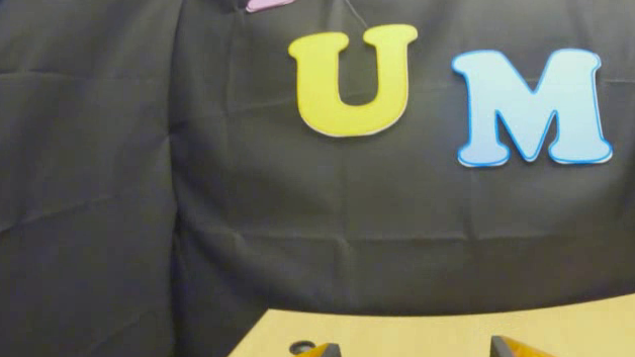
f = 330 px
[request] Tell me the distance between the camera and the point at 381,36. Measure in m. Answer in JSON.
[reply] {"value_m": 0.832}
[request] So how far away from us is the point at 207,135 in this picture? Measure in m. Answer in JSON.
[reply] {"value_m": 1.037}
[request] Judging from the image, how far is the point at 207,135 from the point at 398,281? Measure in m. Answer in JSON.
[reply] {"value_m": 0.794}
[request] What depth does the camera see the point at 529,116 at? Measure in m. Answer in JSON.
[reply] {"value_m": 0.677}
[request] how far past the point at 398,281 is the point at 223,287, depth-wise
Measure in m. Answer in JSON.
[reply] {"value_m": 0.223}
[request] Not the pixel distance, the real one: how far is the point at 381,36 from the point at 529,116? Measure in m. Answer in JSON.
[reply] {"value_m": 0.488}
